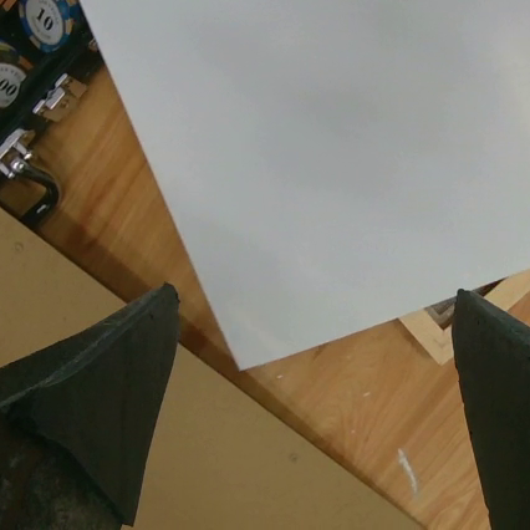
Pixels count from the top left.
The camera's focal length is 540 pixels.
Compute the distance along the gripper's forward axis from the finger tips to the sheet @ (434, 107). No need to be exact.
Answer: Roughly 6 in
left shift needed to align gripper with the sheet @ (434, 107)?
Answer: No
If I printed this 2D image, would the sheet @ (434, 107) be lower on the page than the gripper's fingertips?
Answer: No
